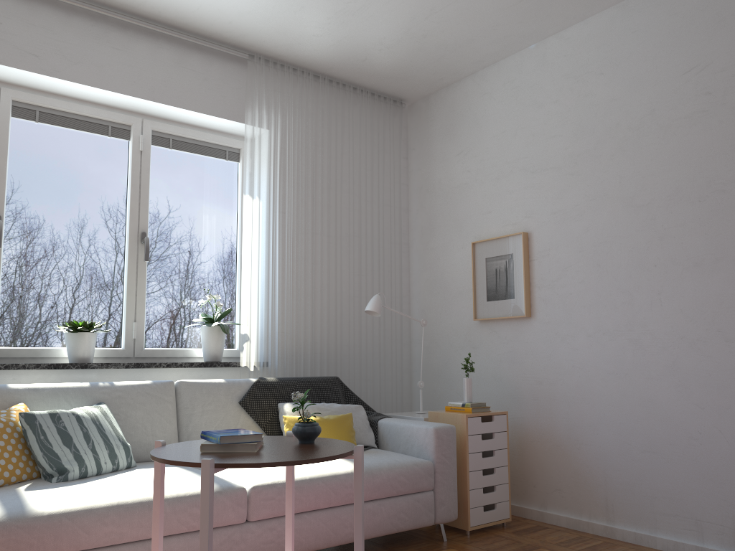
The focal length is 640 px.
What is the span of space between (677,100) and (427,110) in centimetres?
193

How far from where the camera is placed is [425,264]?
4662mm

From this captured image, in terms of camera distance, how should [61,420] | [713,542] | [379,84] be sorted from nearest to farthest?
[61,420] < [713,542] < [379,84]

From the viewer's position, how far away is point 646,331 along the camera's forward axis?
3291mm

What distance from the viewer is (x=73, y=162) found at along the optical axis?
3.65m

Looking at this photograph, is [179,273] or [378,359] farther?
[378,359]

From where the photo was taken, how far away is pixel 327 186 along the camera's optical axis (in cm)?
430

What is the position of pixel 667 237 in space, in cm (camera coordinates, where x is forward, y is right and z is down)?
(323, 153, -25)

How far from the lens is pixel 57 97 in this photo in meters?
3.60

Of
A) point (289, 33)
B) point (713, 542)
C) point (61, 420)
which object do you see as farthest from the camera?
point (289, 33)

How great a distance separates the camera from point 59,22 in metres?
3.43

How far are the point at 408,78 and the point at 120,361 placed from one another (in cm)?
267

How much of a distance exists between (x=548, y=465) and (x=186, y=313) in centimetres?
236

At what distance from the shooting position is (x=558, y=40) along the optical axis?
3.85 m

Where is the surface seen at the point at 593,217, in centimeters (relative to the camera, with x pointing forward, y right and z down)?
(358, 127, -39)

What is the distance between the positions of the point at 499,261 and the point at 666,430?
55.1 inches

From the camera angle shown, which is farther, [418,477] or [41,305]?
[41,305]

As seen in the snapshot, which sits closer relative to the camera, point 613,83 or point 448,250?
point 613,83

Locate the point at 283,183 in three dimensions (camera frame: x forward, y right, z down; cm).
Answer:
(410, -54, -67)

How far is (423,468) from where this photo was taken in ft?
10.5

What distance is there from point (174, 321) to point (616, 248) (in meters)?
2.61

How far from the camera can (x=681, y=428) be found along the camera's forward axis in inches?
123

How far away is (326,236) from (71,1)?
6.46 feet
